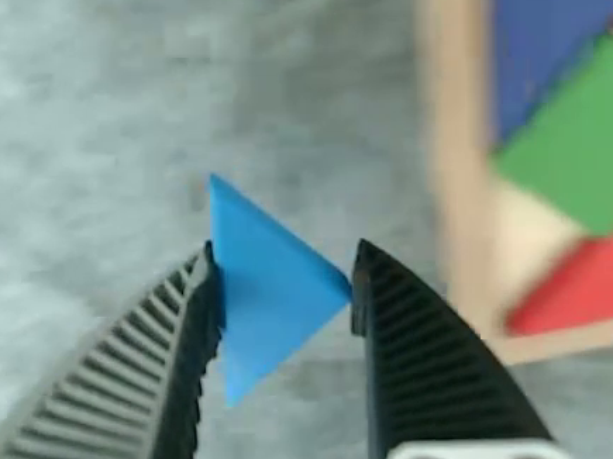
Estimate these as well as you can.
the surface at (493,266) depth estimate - 6 inches
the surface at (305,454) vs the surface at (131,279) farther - The surface at (305,454)
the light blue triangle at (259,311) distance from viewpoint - 5 inches
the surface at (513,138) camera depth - 5 inches
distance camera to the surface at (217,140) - 6 inches
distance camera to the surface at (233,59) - 5 inches
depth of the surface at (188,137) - 6 inches
